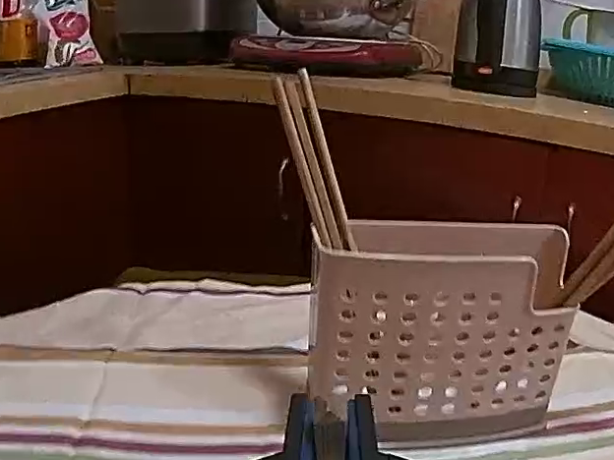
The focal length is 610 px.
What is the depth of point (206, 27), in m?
1.11
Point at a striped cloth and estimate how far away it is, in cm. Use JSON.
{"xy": [66, 431], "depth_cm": 39.5}
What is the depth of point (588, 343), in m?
0.61
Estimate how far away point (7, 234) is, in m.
0.81
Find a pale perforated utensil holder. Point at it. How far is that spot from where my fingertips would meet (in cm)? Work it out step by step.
Where the fingertips would meet: at (332, 424), depth ≈ 13.1 cm
Pale perforated utensil holder: at (438, 319), depth ≈ 37.8 cm
Forward = object depth - fingertip depth = 37.8 - 13.1 = 24.7 cm
Right of the fingertips ≈ 6.7 cm
Down from the fingertips ≈ -0.1 cm
Straight-line distance = √(forward² + right² + down²) = √(24.7² + 6.7² + (-0.1)²) = 25.6 cm
